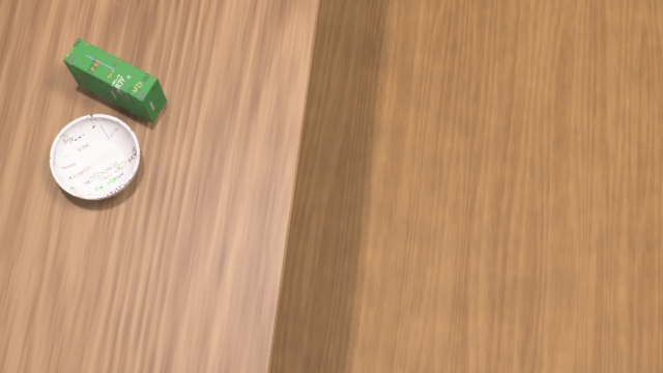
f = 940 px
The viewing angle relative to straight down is 18°.
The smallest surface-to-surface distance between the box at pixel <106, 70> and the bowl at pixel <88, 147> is 0.7 in.
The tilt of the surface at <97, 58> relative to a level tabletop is 0°.
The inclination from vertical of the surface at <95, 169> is 90°.
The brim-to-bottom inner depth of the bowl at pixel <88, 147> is 0.9 in.
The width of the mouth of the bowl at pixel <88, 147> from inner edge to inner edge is 3.0 in.
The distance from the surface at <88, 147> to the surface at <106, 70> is 3.1 in.
